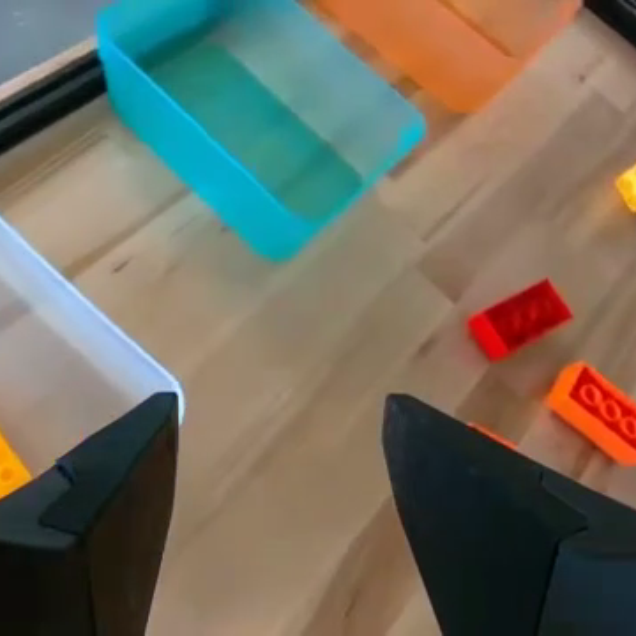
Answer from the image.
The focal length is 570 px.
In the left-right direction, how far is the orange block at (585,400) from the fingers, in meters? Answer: Something like 0.212m right.
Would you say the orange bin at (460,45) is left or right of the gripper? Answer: Easy: right.
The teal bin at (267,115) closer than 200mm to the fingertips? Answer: no
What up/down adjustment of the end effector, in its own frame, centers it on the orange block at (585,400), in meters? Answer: You'd move 0.115m down.
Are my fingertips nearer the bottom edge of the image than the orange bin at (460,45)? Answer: Yes.
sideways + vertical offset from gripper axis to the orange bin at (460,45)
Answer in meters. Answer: It's 0.152m right and 0.105m up.
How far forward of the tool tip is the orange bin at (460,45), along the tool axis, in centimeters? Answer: Close to 36.9cm.
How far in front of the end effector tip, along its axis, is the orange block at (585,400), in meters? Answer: Roughly 0.230m.
